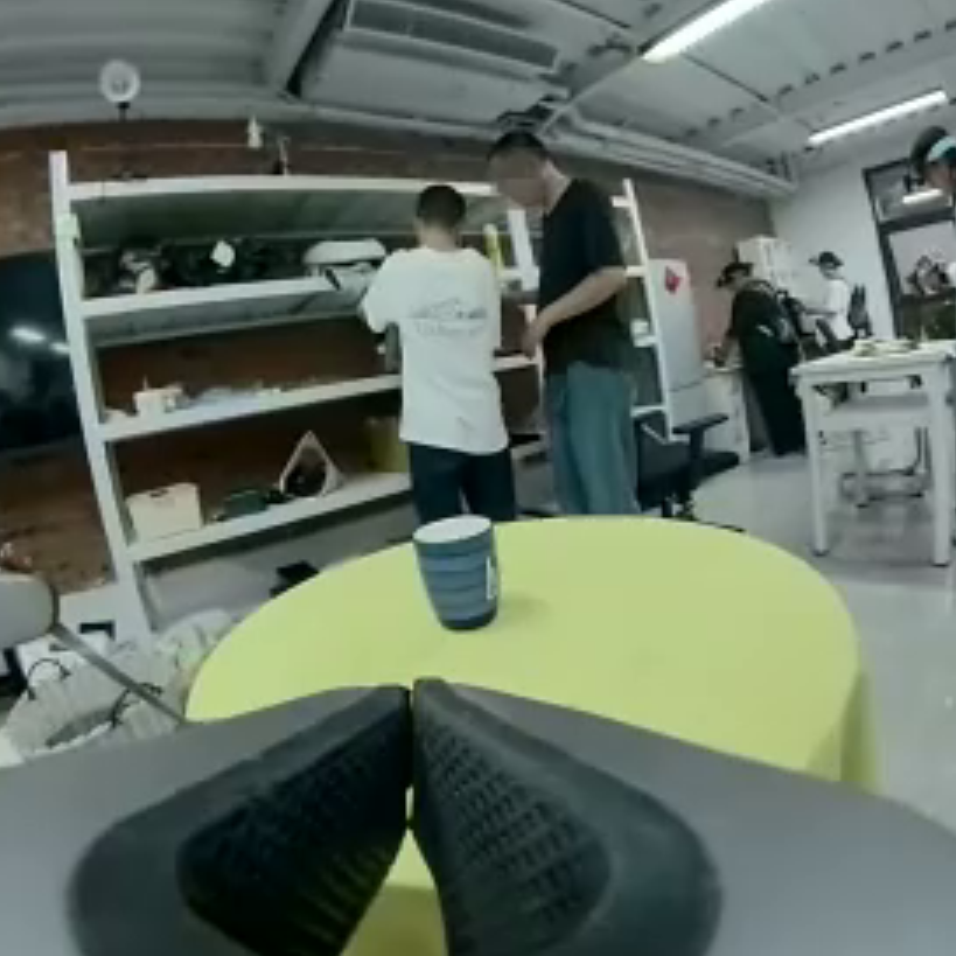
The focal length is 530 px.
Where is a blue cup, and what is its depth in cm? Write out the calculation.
Location: (456, 558)
Edge pixels: (451, 520), (466, 628)
Span in pixels = sqrt((466 - 451)^2 + (628 - 520)^2) = 109 px
Actual span ≈ 13.2 cm
Depth = focal length * actual span / span in pixels = 530 * 13.2 / 109 = 64.2 cm
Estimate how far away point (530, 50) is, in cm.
325.6
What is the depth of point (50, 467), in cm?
268.5
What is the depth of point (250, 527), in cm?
243.5
